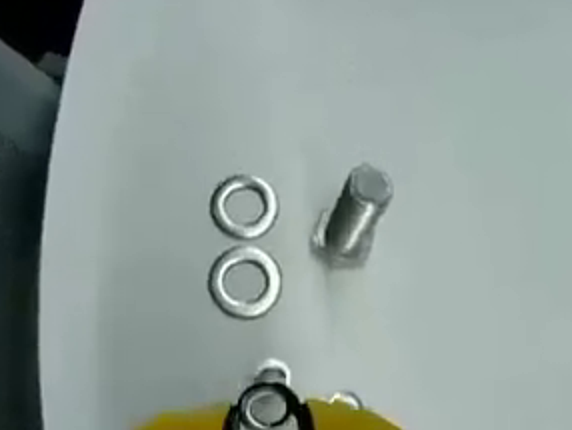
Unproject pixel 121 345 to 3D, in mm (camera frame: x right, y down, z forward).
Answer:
(-84, 67, 198)

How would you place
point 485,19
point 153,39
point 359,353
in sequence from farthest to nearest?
point 485,19 > point 153,39 > point 359,353

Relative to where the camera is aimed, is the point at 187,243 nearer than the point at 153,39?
Yes

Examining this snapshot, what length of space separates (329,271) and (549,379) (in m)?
0.154

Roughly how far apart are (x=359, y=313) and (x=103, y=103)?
0.678ft

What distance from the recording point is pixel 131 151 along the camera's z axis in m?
0.242

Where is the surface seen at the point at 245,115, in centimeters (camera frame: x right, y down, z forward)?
(-2.5, -6.2, 25.7)

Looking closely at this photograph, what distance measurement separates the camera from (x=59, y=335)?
0.645ft

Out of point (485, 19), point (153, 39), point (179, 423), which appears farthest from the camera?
point (485, 19)

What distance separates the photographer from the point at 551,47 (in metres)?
0.319

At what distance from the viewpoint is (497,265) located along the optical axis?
0.231 m

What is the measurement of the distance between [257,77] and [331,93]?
0.050 meters

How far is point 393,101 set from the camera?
0.889ft

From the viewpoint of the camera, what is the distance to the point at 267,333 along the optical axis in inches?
8.18

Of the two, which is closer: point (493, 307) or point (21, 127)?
point (493, 307)

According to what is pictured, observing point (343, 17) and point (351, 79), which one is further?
point (343, 17)

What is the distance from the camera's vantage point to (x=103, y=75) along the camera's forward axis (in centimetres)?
26.5

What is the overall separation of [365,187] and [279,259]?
77 millimetres

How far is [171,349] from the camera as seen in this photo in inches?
7.89

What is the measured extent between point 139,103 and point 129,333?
146 mm

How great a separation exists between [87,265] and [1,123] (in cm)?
12.1

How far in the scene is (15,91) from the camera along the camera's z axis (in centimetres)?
23.5

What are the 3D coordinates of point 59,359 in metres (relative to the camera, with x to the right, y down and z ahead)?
(-0.119, 0.077, 0.192)
